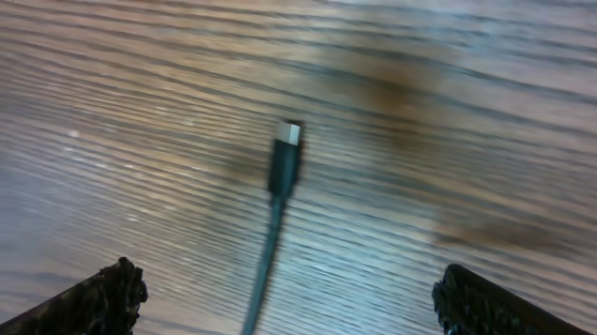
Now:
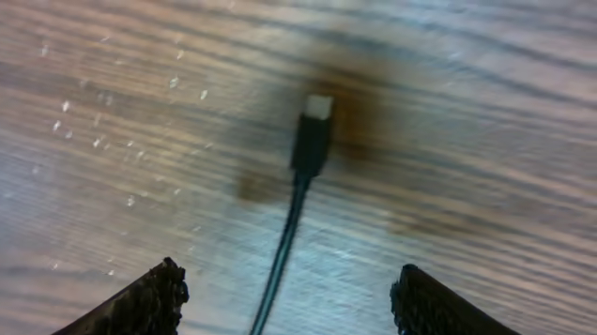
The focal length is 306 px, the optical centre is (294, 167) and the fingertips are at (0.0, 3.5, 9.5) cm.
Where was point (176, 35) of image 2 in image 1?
[164, 68]
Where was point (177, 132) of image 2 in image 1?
[170, 155]
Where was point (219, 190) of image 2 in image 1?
[207, 207]
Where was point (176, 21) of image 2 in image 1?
[163, 56]
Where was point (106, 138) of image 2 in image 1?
[110, 161]
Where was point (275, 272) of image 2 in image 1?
[261, 282]
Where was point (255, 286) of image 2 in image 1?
[247, 295]
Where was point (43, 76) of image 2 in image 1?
[55, 107]
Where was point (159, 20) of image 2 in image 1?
[148, 55]
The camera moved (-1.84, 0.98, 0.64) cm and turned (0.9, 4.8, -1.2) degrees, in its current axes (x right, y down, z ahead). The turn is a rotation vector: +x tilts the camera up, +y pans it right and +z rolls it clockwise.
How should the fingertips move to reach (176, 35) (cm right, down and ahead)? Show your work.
In image 1: (164, 68)
Lens distortion: small
With the camera's turn undone = (164, 68) rotated by (-0.9, -4.8, 1.2) degrees = (135, 66)
Parallax in x = 135 - 176 = -41 px
Pixels from centre = 135 - 294 = -159 px
Depth = (focal length * move right - pixels from centre * move ahead) / parallax = (306 * (-1.84) - (-159) * 0.64) / (-41) = (-563.04 - (-101.76)) / (-41) = -461.28 / (-41) = 11.3 cm
Right of the camera = (x - centre x) * depth / focal length = (176 - 294) * 11.3 / 306 = -4.4 cm
Down from the camera = (y - centre y) * depth / focal length = (35 - 167) * 11.3 / 306 = -4.9 cm
Offset = (right, down, depth) - fingertips = (-4.4, -4.9, 11.3) - (0.0, 3.5, 9.5) = (-4.4, -8.4, 1.8) cm
Between the fingers? no
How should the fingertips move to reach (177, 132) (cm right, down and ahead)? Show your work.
In image 1: (170, 155)
Lens distortion: small
With the camera's turn undone = (170, 155) rotated by (-0.9, -4.8, 1.2) degrees = (139, 156)
Parallax in x = 139 - 177 = -38 px
Pixels from centre = 139 - 294 = -155 px
Depth = (focal length * move right - pixels from centre * move ahead) / parallax = (306 * (-1.84) - (-155) * 0.64) / (-38) = (-563.04 - (-99.2)) / (-38) = -463.84 / (-38) = 12.2 cm
Right of the camera = (x - centre x) * depth / focal length = (177 - 294) * 12.2 / 306 = -4.7 cm
Down from the camera = (y - centre y) * depth / focal length = (132 - 167) * 12.2 / 306 = -1.4 cm
Offset = (right, down, depth) - fingertips = (-4.7, -1.4, 12.2) - (0.0, 3.5, 9.5) = (-4.7, -4.9, 2.7) cm
Between the fingers? no
